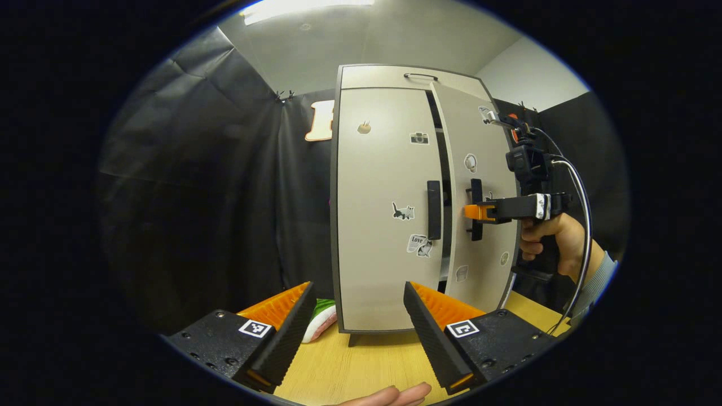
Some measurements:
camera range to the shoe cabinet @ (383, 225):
38.8 cm
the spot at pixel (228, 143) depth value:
49.5 cm
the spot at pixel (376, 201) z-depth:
39.2 cm
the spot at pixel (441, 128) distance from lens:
39.4 cm
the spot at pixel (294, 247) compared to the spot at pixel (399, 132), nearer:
The spot at pixel (399, 132)
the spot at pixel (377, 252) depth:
38.6 cm
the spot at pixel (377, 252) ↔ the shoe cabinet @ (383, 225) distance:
6.9 cm
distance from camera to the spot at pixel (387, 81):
41.5 cm
